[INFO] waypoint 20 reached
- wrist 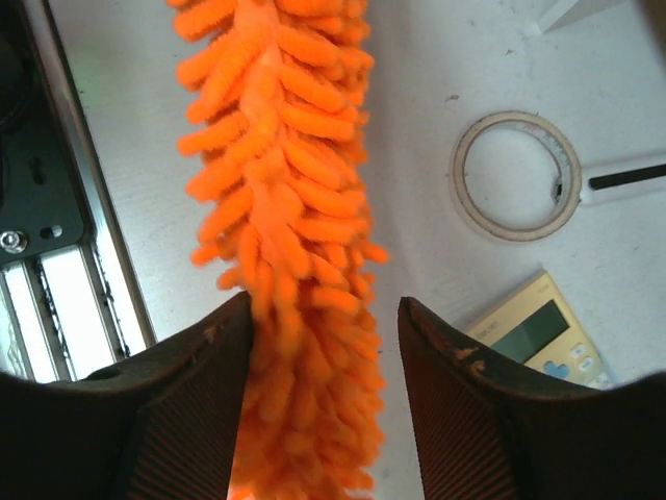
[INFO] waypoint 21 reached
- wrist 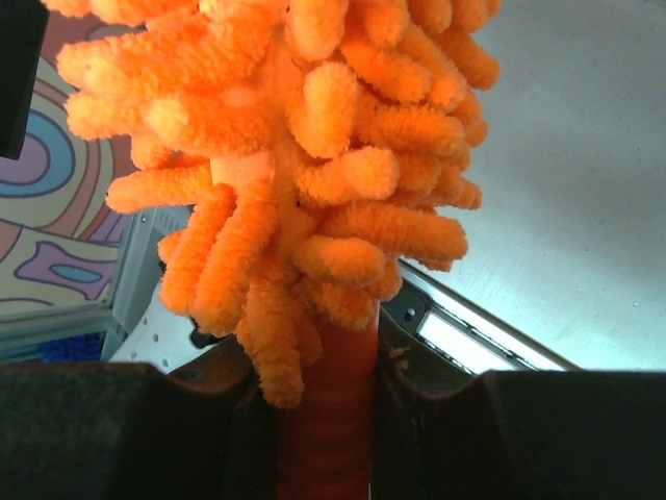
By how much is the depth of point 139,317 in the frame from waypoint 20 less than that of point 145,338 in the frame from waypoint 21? 5.1cm
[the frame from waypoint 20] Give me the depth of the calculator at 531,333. 26.6cm
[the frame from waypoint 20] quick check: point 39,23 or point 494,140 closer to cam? Point 39,23
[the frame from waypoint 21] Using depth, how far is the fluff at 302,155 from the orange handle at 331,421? 5.9cm
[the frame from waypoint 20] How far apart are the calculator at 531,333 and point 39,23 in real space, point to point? 35.7cm
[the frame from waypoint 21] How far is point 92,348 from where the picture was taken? 60.1cm
